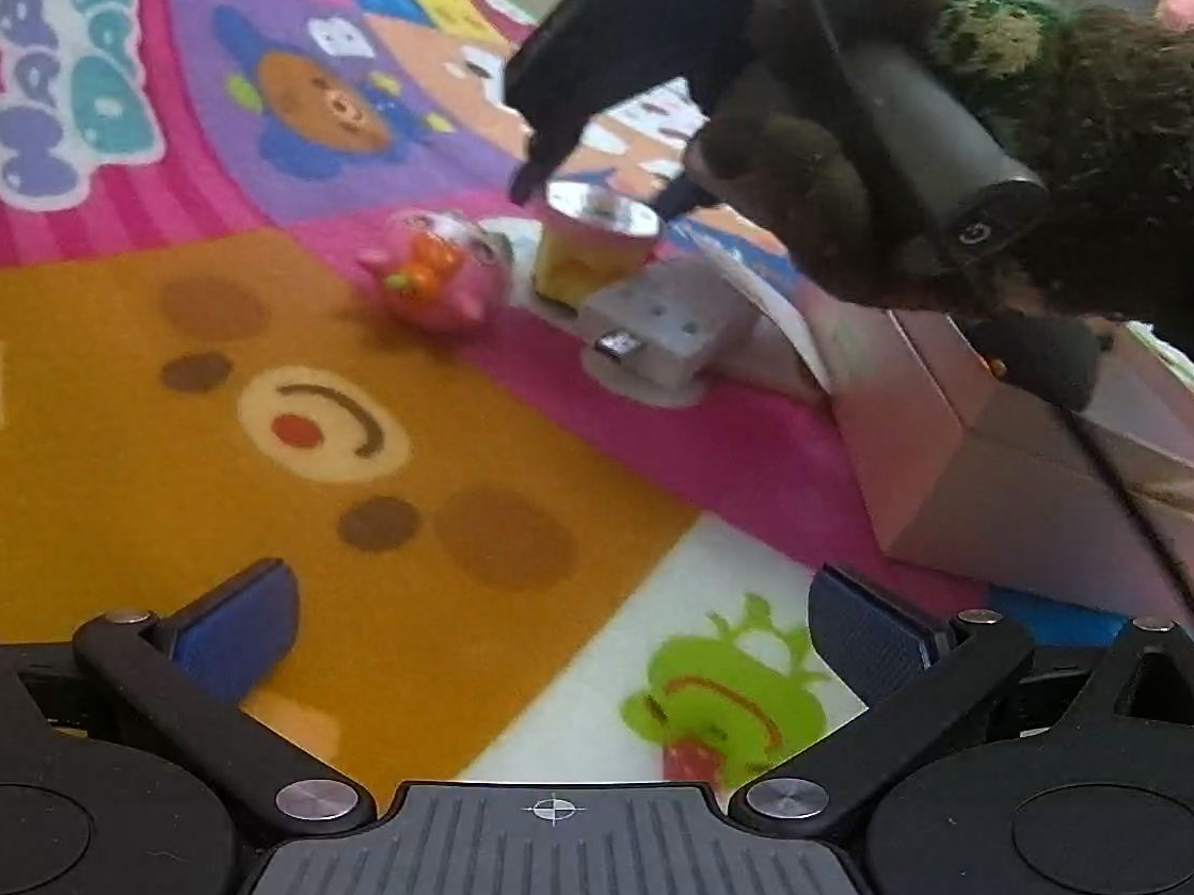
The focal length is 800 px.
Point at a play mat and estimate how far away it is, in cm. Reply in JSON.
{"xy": [67, 418], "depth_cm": 17.0}
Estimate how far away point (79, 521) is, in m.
0.150
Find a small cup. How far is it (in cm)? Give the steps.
Position in the image: (586, 258)
Edge pixels: (541, 240), (649, 258)
Apparent size = √((649 − 541)² + (258 − 240)²) = 109 px
Real size ≈ 4.2 cm
Depth = focal length × real size / apparent size = 800 × 4.2 / 109 = 30.8 cm
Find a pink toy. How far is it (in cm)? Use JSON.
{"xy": [430, 280], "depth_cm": 24.3}
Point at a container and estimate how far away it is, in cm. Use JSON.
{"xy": [1061, 461], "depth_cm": 20.3}
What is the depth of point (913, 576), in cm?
22.5
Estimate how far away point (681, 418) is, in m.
0.267
